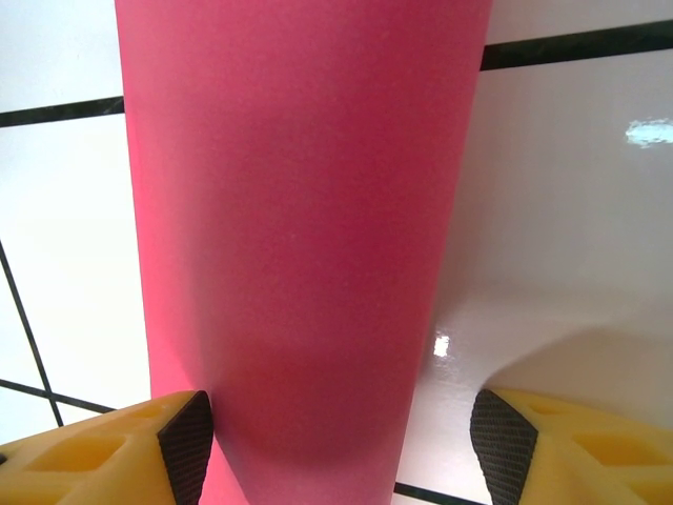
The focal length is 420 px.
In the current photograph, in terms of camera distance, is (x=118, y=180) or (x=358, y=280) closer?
(x=358, y=280)

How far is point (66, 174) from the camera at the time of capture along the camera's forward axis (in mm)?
117

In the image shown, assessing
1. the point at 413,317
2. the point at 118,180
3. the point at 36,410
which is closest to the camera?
the point at 413,317

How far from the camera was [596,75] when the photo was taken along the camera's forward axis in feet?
0.212

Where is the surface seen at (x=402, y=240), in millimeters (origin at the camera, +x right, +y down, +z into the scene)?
(12, -3, 73)

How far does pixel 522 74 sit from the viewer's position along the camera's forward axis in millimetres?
68

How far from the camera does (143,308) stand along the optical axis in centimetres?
11.9

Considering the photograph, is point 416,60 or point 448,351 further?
point 448,351

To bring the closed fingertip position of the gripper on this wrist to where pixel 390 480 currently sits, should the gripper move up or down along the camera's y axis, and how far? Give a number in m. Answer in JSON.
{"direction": "down", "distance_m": 0.022}

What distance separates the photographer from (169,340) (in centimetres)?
10.7

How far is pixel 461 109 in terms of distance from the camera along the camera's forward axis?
68mm

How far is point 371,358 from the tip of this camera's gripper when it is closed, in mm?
19

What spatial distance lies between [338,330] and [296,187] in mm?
28

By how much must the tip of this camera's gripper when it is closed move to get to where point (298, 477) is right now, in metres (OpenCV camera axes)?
(-0.011, 0.016, 0.002)

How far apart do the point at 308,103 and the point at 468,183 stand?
0.033 meters

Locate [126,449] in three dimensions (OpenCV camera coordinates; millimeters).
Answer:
(-34, 31, 66)

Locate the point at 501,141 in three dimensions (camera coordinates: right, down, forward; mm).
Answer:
(29, -20, 73)

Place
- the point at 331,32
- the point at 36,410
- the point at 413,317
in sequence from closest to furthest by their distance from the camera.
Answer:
the point at 331,32, the point at 413,317, the point at 36,410

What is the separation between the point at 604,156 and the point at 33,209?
151mm

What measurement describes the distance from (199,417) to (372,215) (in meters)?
0.057

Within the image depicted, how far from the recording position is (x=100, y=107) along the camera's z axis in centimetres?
10.5

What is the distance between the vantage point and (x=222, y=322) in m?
0.089

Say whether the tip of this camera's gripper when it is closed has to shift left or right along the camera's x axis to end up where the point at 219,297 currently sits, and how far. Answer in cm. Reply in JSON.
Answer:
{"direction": "left", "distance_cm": 2.7}

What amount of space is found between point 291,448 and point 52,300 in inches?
4.06

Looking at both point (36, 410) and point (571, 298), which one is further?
point (36, 410)

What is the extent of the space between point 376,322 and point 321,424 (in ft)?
0.087

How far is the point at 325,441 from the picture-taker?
88 mm
